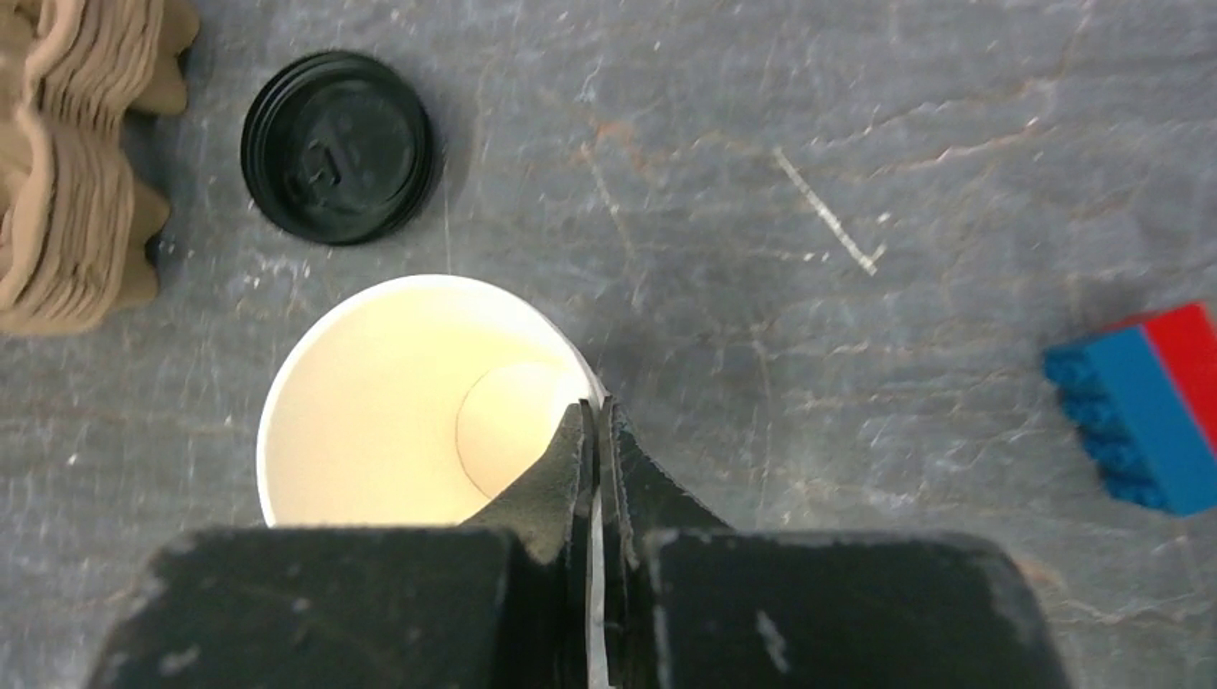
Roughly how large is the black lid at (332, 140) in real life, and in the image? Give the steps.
Actual size: about 9.3 cm
Opposite edges: (294, 64), (379, 235)
Size in the image = sqrt((379 - 294)^2 + (235 - 64)^2) = 191 px
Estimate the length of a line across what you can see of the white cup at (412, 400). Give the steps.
Actual size: about 8.5 cm
Opposite edges: (265, 401), (601, 399)
Size in the image = sqrt((601 - 265)^2 + (401 - 399)^2) = 336 px
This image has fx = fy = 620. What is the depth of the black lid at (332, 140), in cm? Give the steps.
Depth = focal length * actual size / size in the image = 620 * 9.3 / 191 = 30.2 cm
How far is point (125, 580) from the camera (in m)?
0.34
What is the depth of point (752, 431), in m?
0.27
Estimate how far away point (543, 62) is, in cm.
30.3
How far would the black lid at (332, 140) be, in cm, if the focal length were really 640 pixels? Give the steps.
Depth = focal length * actual size / size in the image = 640 * 9.3 / 191 = 31.2 cm
